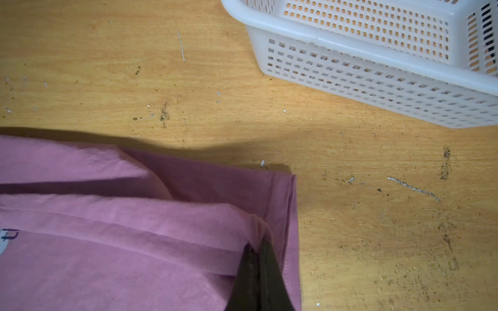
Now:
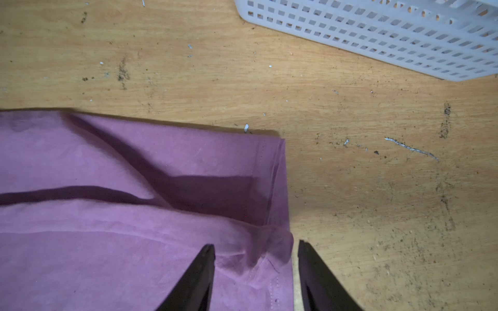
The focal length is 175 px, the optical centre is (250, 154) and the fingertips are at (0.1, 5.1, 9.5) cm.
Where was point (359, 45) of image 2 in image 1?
[361, 93]
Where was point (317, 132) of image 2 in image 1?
[324, 169]
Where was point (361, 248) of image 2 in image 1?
[366, 281]
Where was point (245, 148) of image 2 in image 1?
[261, 181]
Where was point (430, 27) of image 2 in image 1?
[421, 81]
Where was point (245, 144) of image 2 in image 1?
[261, 178]
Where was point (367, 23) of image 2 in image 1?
[365, 75]
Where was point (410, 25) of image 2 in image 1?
[404, 79]
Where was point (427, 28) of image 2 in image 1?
[418, 82]
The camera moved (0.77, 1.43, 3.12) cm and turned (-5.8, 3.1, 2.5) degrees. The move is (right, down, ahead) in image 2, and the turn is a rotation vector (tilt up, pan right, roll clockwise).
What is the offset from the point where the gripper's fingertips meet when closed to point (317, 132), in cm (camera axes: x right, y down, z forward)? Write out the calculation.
Same point in image 1: (324, 169)
Lens distortion: small, but non-square pixels can throw off triangulation
Depth by eye ≈ 19.1 cm
Right of the camera = (x - centre x) × depth / focal length = (317 - 250) × 19.1 / 175 = 7.3 cm
Down from the camera = (y - centre y) × depth / focal length = (132 - 154) × 19.1 / 175 = -2.4 cm
From the fingertips = (right, down, depth) - fingertips = (7.3, -2.4, 19.1) - (0.1, 5.1, 9.5) = (7.2, -7.5, 9.6) cm
Would closing now pinch that exact spot? no
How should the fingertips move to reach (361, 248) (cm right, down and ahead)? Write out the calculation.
Same point in image 1: (366, 281)
Lens distortion: small
Without the rotation = (366, 281) rotated by (5.8, -3.1, -2.5) degrees = (351, 248)
Shift in x = 351 - 361 = -10 px
Pixels from centre = 351 - 250 = 101 px
Depth = (focal length × move right - pixels from centre × move ahead) / shift = (175 × 0.77 - 101 × 3.12) / (-10) = (134.75 - 315.12) / (-10) = -180.37 / (-10) = 18.0 cm
Right of the camera ≈ 11.5 cm
Down from the camera ≈ 9.1 cm
From the fingertips = (right, down, depth) - fingertips = (11.5, 9.1, 18.0) - (0.1, 5.1, 9.5) = (11.4, 4.0, 8.5) cm
Would closing now pinch that exact spot? no
